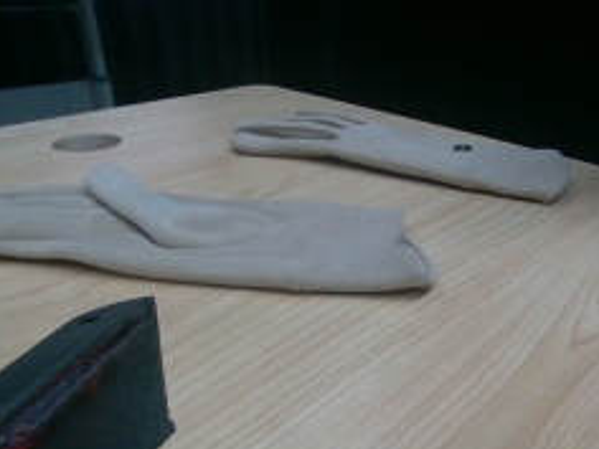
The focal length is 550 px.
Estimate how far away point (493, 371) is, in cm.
21.0
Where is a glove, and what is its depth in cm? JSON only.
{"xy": [506, 171], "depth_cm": 37.6}
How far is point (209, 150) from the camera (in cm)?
42.1
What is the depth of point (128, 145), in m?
0.421
